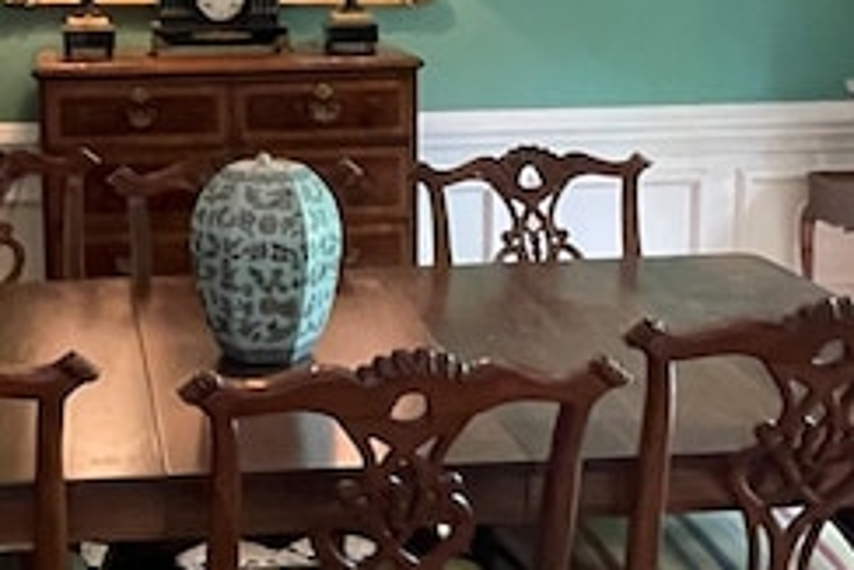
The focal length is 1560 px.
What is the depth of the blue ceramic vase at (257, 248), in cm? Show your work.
Edge pixels: (265, 153), (265, 370)
True size ≈ 34.5 cm
Apparent size = 370 - 153 = 217 px
Distance = focal length * true size / apparent size = 1560 * 34.5 / 217 = 248.0 cm
